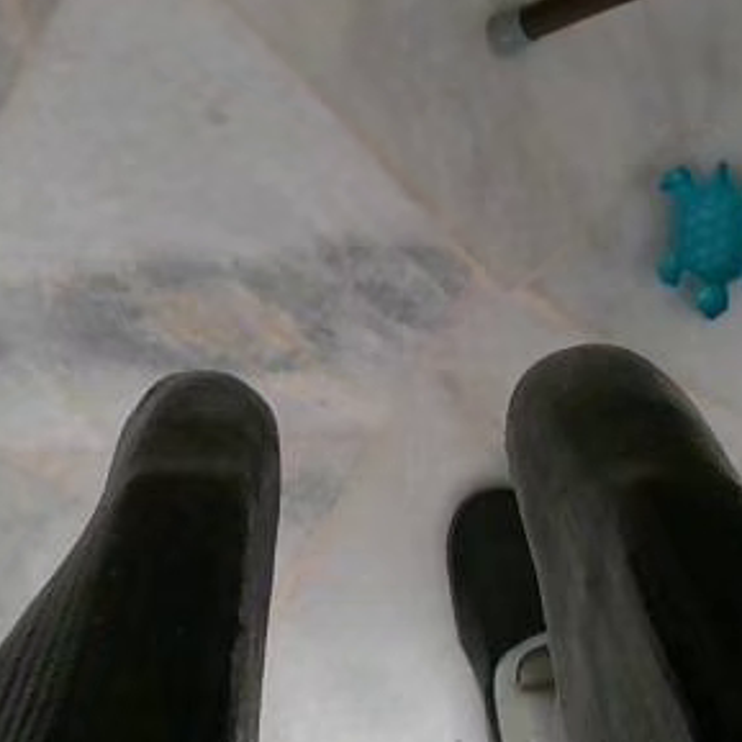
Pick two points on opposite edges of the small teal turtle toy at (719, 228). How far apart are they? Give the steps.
Actual span ≈ 8.6 cm
Endpoints: (717, 314), (722, 165)
Apparent span = √((722 − 717)² + (314 − 165)²) = 149 px
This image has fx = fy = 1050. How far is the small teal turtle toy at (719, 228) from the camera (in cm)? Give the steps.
Depth = focal length × actual span ÷ apparent span = 1050 × 8.6 ÷ 149 = 60.6 cm
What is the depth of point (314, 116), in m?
0.634
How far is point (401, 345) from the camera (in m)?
0.627
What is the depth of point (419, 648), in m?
0.622
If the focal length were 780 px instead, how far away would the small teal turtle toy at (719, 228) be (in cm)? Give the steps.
Depth = focal length × actual span ÷ apparent span = 780 × 8.6 ÷ 149 = 45.0 cm
